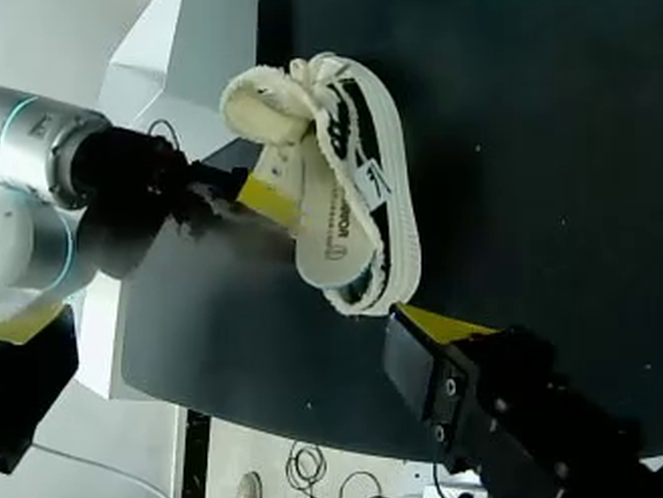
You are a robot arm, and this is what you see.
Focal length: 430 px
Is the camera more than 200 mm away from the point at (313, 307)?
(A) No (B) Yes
(B)
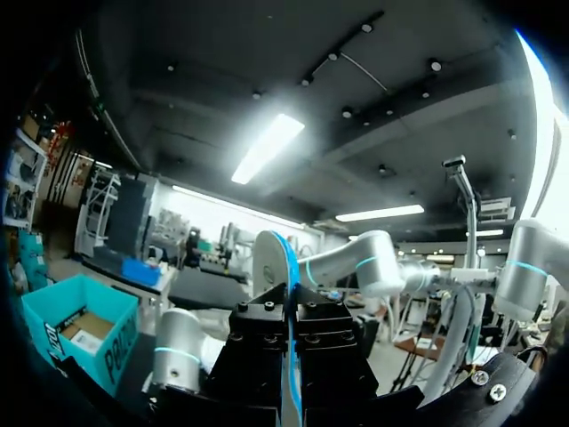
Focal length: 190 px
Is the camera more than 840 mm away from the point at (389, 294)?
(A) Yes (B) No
(B)
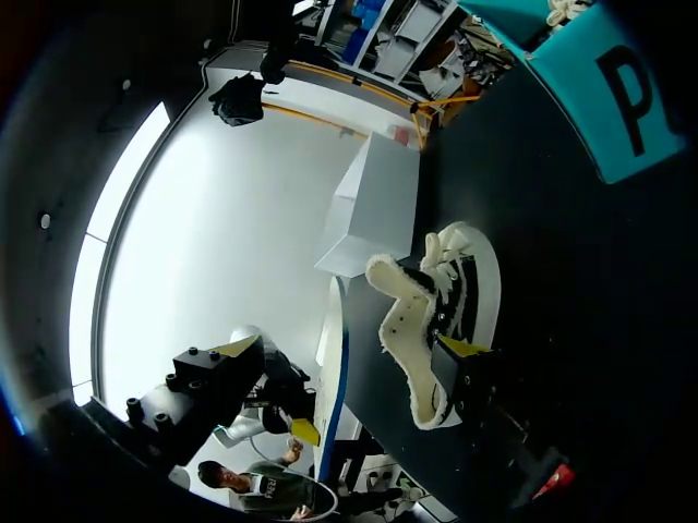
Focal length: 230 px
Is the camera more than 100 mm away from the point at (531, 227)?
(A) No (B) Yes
(B)
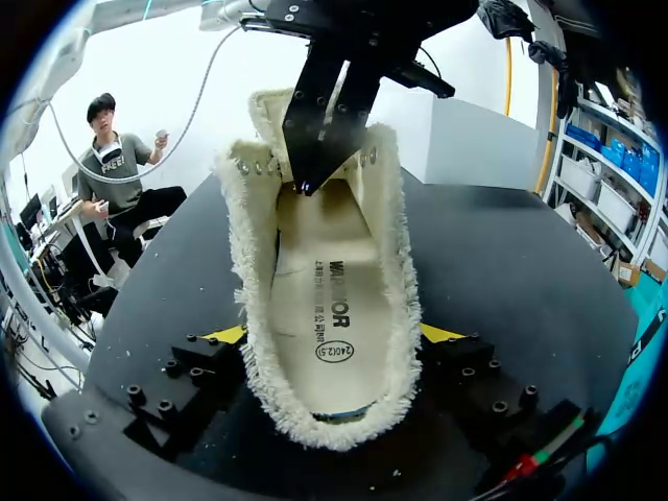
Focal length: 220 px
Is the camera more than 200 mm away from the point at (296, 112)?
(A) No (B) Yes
(A)
